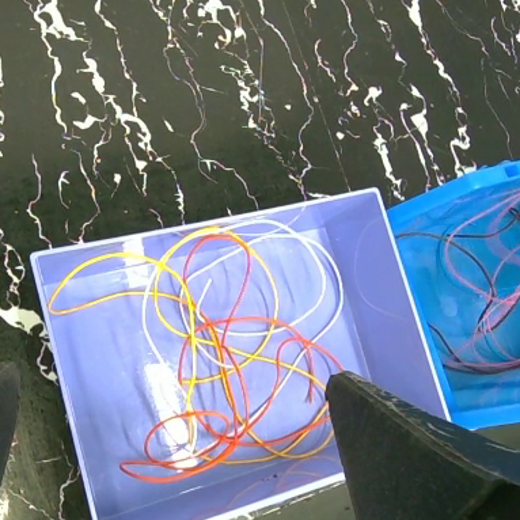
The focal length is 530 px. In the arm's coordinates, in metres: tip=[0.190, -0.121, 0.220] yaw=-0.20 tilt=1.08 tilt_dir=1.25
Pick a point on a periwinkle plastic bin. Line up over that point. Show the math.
Periwinkle plastic bin: pixel (117, 387)
Going straight down, the gripper lands at: (112, 406)
Error right in the image ~ 0.004 m
Error up in the image ~ 0.012 m
Image right, in the arm's axes = (cos(yaw), sin(yaw)) = (cos(-0.20), sin(-0.20)) = (0.980, -0.199)
Image up, in the arm's axes = (-sin(yaw), cos(yaw)) = (0.199, 0.980)
Move = error right * image right + error up * image up = 0.004 * (0.980, -0.199) + 0.012 * (0.199, 0.980) = (0.006, 0.011) m
New position = tip + move = (0.190, -0.121) + (0.006, 0.011) = (0.196, -0.110) m
Length of the move = sqrt(0.006**2 + 0.011**2) = 0.013 m
Lined up before moving (within 0.02 m)? 0.013 < 0.02, so yes
